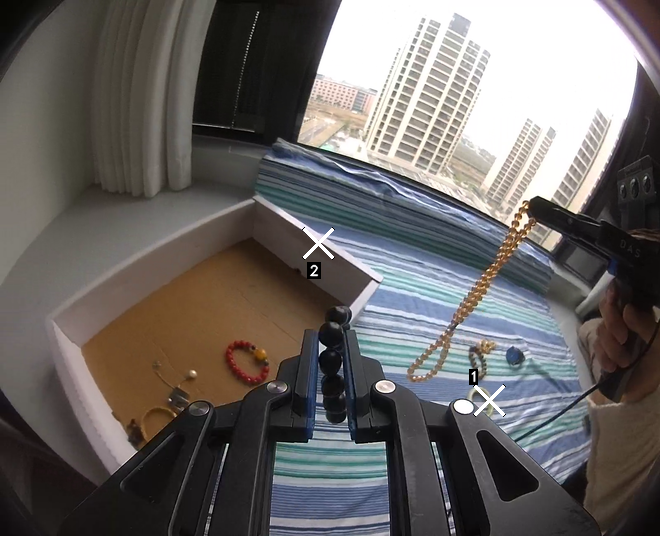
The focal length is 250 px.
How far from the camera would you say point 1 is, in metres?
0.416 m.
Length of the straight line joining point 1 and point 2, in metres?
0.495 m.
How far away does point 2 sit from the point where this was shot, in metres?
0.467 m.
